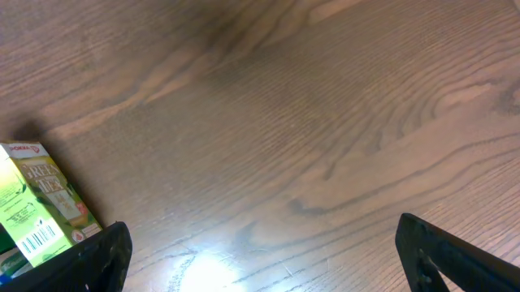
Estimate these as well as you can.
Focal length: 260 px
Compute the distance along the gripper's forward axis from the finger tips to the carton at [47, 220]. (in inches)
4.5 inches
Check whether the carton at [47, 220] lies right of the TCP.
No
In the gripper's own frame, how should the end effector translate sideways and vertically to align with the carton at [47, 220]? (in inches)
Left 7.5 inches; down 3.5 inches
